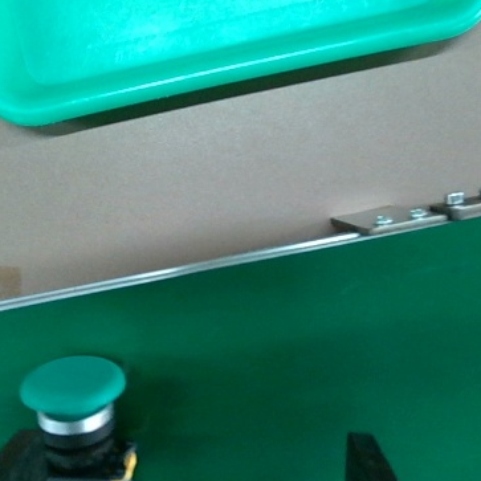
**I'm curious how wide the green button at (x=69, y=388) is. (Unit: m)**
The physical width of the green button at (x=69, y=388) comes out to 0.041 m.

**Of the green button at (x=69, y=388) and the green tray at (x=73, y=28), which is a longer way from the camera?**
Of the green button at (x=69, y=388) and the green tray at (x=73, y=28), the one with the larger depth is the green tray.

